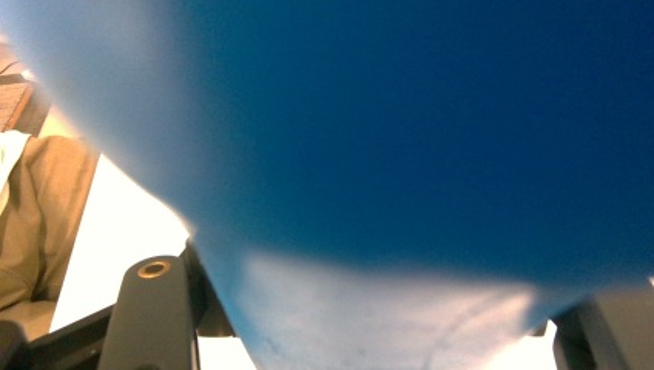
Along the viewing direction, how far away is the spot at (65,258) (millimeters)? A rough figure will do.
340
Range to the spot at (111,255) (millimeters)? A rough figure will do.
181
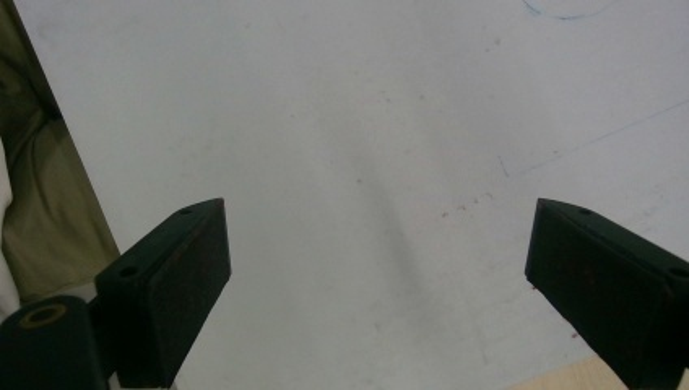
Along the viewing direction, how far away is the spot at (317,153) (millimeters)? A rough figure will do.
225
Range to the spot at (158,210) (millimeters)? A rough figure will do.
233
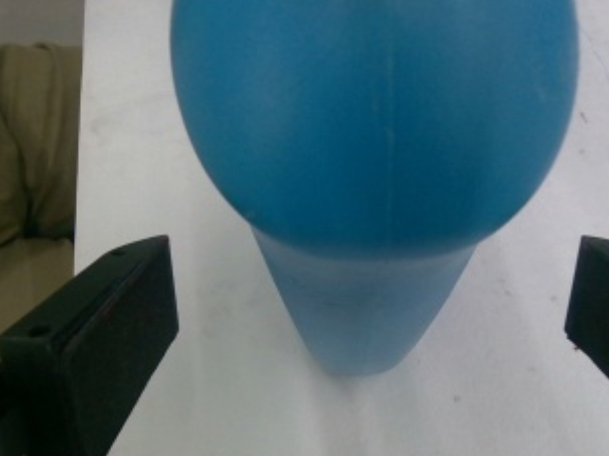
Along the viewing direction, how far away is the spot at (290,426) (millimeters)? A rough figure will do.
185
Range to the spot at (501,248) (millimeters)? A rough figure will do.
205
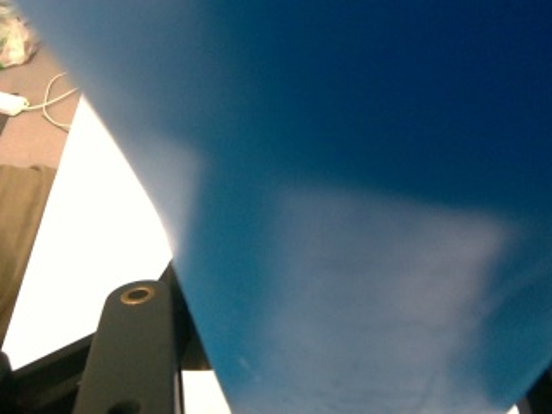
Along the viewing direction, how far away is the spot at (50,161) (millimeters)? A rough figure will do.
1273
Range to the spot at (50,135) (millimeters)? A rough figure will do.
1374
